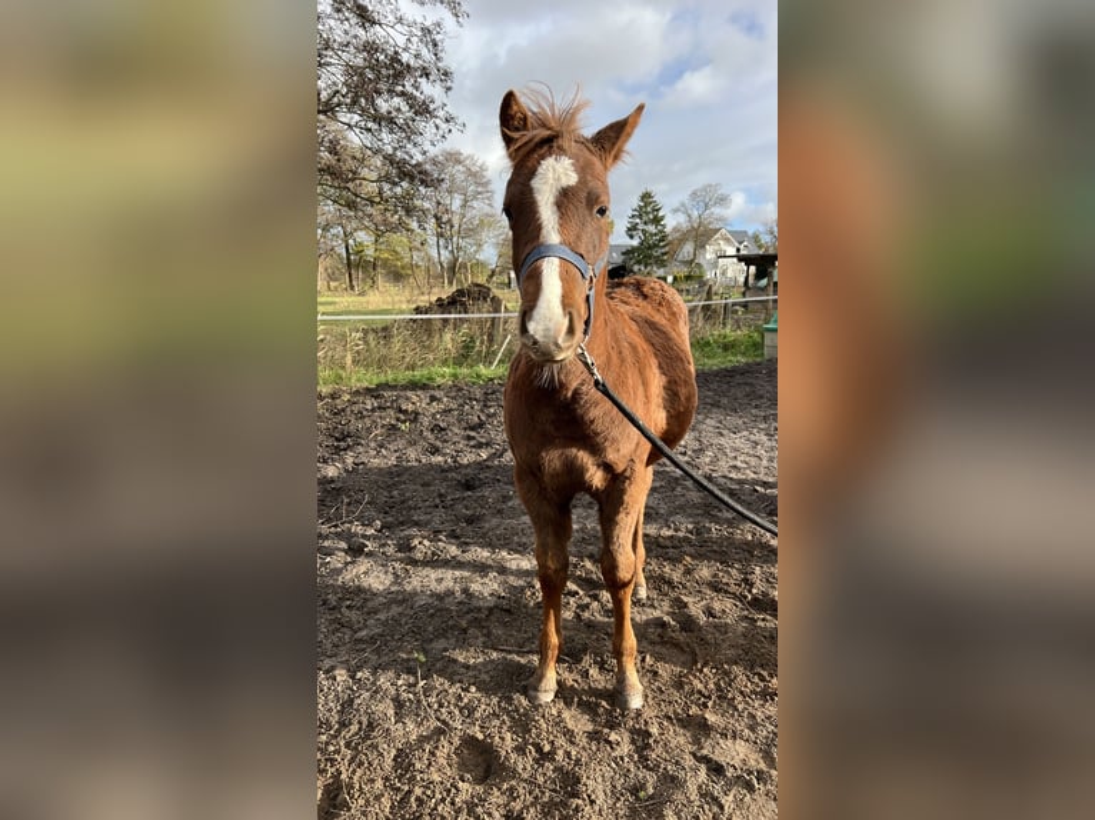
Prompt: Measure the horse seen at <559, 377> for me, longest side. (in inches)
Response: 60.6in

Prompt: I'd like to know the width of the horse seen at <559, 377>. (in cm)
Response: 45.9cm

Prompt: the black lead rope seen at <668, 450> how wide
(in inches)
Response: 0.8in

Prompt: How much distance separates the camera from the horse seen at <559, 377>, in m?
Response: 1.597m

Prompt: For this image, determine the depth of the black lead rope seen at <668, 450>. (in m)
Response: 1.564m

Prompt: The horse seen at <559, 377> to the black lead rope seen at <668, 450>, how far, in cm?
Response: 31.9cm

